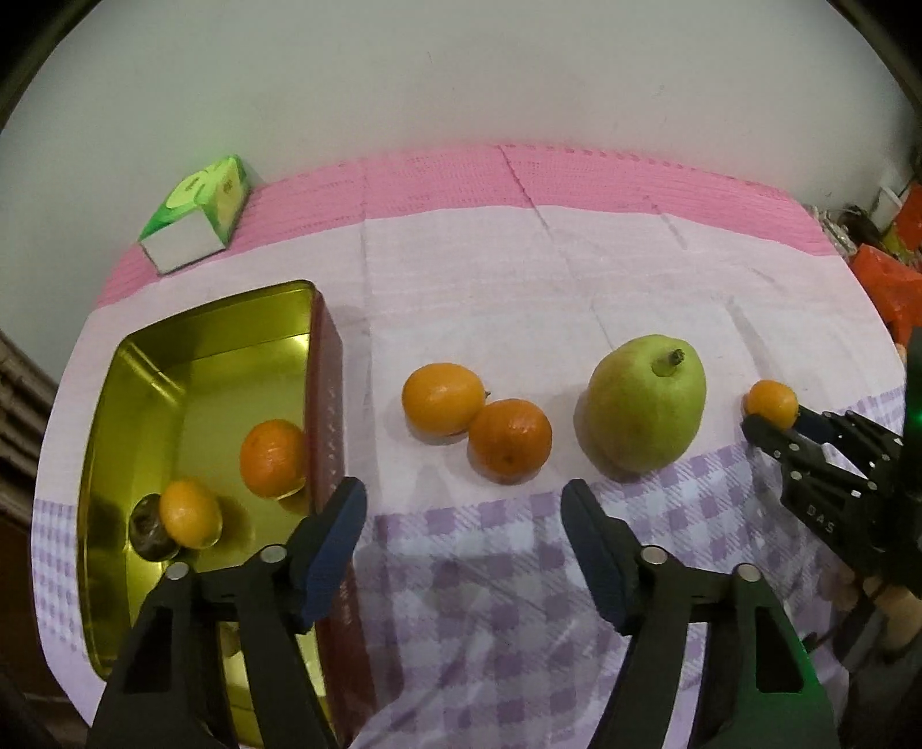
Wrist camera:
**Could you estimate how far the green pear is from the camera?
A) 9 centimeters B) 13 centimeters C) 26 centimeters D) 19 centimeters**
B) 13 centimeters

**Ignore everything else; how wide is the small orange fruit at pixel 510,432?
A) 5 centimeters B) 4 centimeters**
B) 4 centimeters

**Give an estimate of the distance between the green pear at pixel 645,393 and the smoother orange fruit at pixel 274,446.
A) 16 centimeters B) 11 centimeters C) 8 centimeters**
A) 16 centimeters

